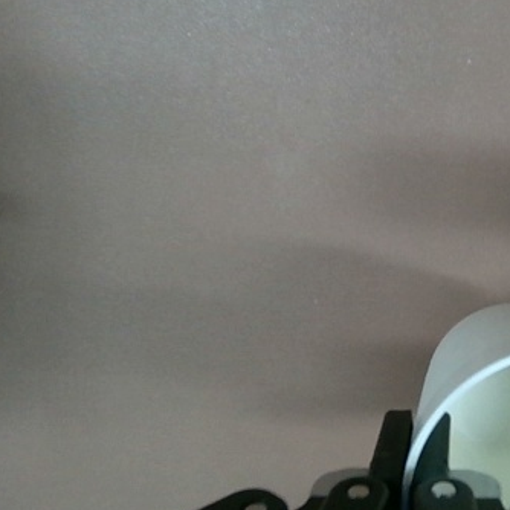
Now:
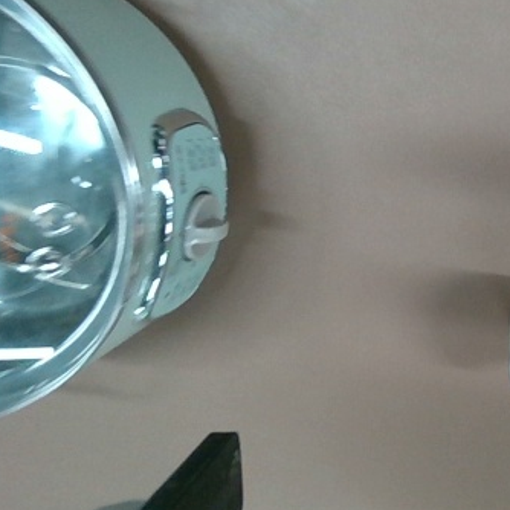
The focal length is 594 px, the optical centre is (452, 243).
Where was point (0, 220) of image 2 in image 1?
out of view
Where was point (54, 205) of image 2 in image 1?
out of view
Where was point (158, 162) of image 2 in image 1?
out of view
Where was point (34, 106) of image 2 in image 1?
out of view
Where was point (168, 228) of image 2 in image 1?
out of view
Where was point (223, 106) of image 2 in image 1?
out of view
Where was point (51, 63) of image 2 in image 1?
out of view
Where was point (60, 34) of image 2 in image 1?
out of view
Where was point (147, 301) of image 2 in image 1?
out of view
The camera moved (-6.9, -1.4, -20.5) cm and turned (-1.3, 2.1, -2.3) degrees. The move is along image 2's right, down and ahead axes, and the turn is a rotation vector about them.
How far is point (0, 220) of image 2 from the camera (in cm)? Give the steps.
Match in image 1: out of view, so can't triangulate
Depth ≈ 36.9 cm
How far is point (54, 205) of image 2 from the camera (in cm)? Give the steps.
Match in image 1: out of view, so can't triangulate
Depth ≈ 36.8 cm
